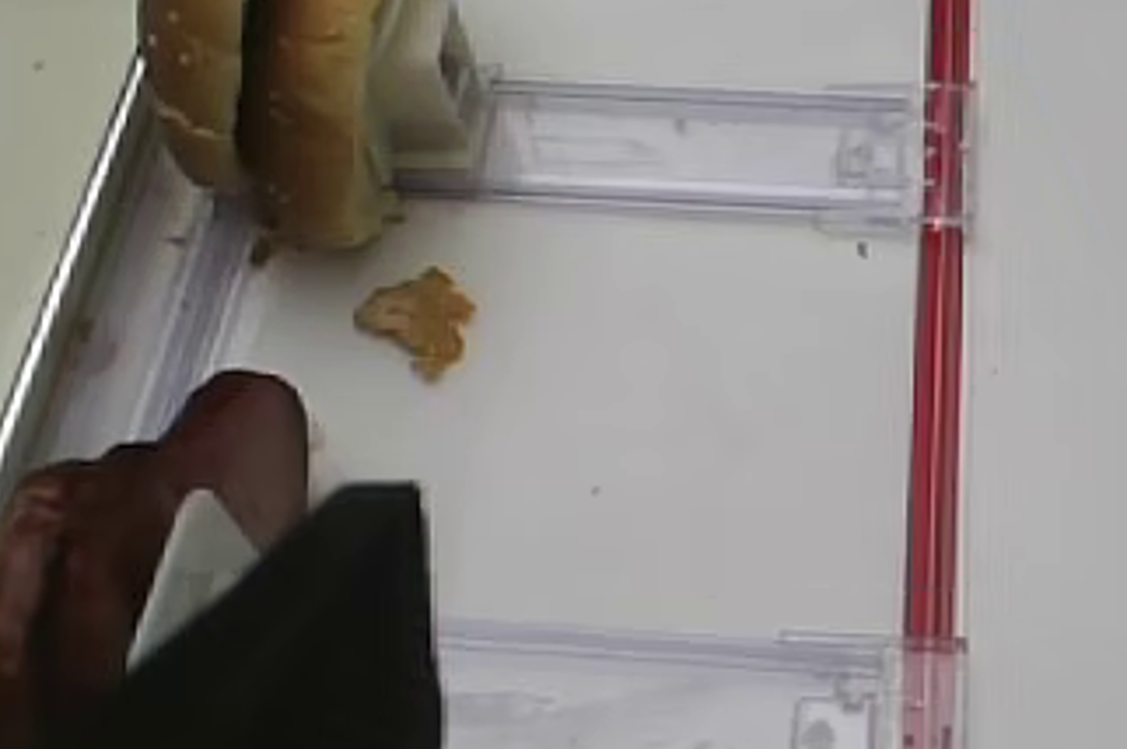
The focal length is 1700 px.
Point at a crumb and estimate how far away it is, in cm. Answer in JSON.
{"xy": [414, 320], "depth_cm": 37.6}
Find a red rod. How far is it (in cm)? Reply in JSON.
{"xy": [936, 201], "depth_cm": 39.6}
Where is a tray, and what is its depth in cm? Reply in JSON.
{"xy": [19, 379], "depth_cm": 35.2}
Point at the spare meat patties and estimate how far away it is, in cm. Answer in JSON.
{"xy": [124, 551], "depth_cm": 29.2}
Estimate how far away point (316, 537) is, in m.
0.106
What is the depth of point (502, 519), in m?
0.352
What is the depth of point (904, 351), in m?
0.374
